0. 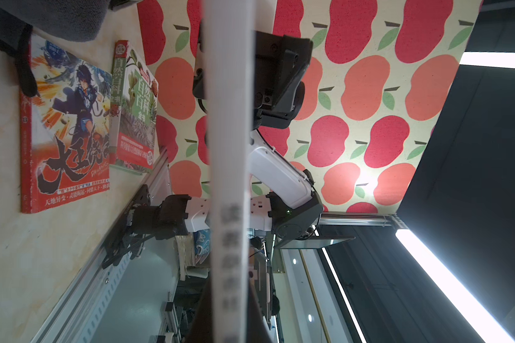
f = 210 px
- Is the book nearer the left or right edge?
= left
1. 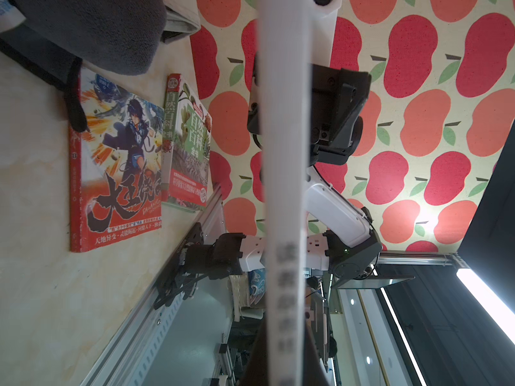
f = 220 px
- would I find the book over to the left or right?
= left
